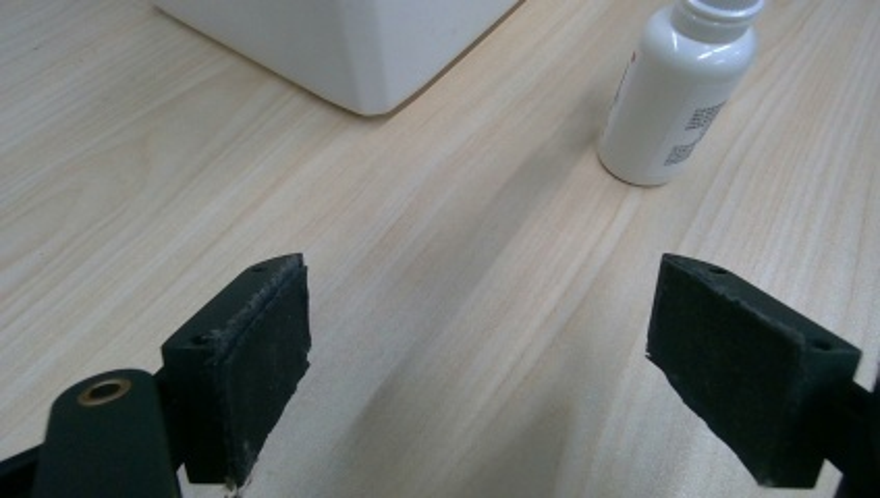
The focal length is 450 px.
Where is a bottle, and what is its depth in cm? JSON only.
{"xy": [673, 94], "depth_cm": 12.8}
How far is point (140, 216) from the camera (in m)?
0.161
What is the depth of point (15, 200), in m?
0.166
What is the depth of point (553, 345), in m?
0.135
